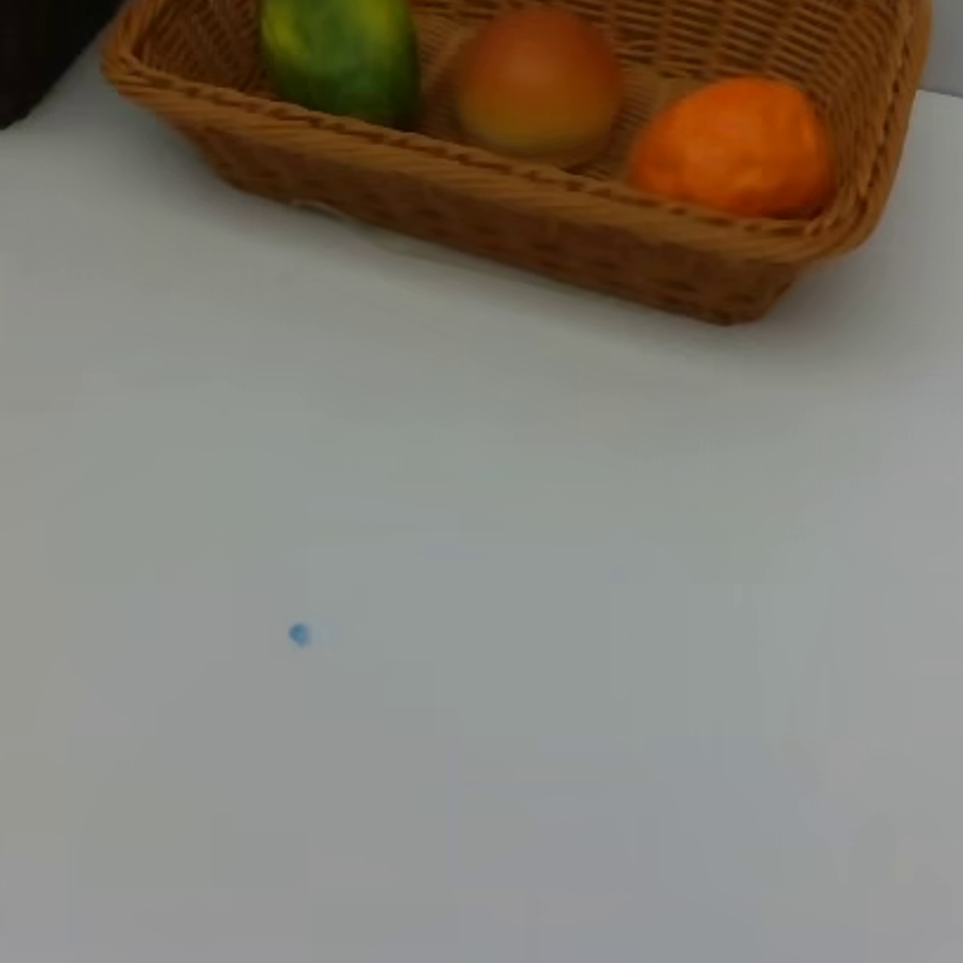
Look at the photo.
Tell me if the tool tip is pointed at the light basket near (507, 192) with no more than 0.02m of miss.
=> no
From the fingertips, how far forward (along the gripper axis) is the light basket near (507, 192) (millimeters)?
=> 380
